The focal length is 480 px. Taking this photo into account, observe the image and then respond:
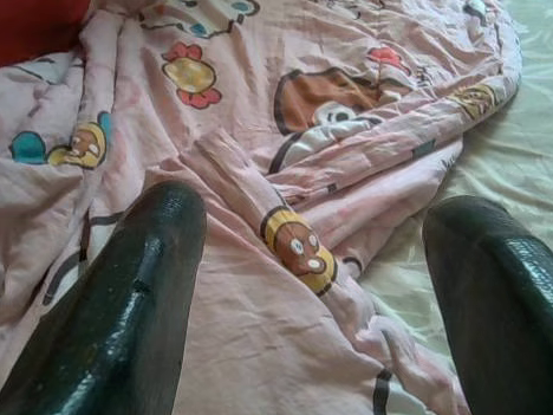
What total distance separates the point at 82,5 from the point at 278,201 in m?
0.50

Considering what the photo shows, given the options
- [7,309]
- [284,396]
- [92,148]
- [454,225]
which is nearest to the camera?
[454,225]

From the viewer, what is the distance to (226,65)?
62.3cm

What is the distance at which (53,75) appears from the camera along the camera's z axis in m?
0.54

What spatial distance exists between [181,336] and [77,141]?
1.339 feet

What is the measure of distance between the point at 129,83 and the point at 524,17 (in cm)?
67.4

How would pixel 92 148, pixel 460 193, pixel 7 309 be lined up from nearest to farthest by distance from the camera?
pixel 7 309, pixel 92 148, pixel 460 193

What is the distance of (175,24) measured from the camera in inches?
26.92

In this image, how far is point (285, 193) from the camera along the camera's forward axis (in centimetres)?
44.8

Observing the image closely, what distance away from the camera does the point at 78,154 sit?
439mm

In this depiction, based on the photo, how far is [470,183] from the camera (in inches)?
20.55

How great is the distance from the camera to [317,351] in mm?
333

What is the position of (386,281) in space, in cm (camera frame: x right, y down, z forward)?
(10.0, 6.7, 43.3)

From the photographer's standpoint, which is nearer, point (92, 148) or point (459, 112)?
point (92, 148)

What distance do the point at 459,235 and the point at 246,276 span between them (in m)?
0.27

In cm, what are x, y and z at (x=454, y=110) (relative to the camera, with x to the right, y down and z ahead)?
(20.0, -10.9, 52.7)

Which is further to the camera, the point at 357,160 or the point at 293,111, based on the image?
the point at 293,111

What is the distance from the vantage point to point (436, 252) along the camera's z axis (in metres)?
0.10

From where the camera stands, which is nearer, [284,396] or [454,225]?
[454,225]

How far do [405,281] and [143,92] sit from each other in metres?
0.36

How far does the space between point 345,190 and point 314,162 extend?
4.4 cm

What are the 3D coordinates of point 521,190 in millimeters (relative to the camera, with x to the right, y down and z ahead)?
(271, -19, 520)

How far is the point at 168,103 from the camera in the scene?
552mm
